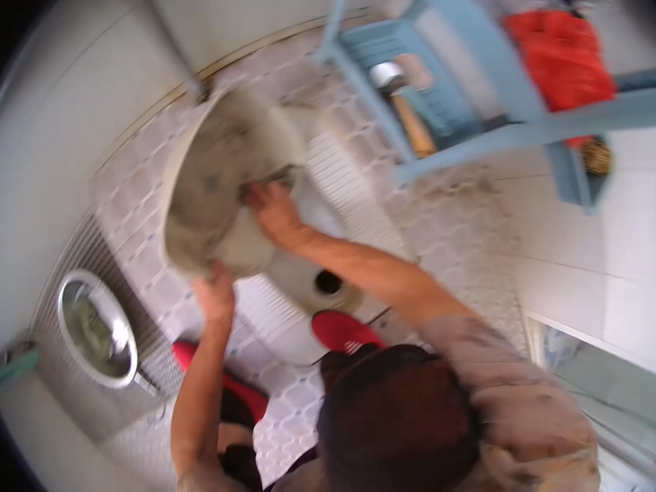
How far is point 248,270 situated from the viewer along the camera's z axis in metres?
0.449

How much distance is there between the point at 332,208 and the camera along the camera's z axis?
0.507 m

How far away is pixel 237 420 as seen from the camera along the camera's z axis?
15.45 inches

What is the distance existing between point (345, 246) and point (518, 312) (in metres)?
0.770

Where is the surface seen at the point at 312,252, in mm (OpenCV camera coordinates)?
(-26, 11, 411)

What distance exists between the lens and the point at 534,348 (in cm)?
71.2

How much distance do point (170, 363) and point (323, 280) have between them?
1.665ft

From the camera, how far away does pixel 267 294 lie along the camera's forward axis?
0.498 m

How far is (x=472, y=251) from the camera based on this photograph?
0.553m

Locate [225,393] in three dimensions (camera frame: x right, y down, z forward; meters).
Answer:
(-0.210, 0.288, 0.409)

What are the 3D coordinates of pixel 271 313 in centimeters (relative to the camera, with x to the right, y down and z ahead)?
(-11.8, 13.8, 49.7)

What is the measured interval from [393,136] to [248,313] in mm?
461

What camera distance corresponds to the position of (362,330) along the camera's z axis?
19.16 inches

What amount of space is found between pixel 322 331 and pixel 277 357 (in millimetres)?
114

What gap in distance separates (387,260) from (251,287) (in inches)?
11.42

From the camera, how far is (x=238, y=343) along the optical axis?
1.587 ft

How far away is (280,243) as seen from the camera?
43.9 cm
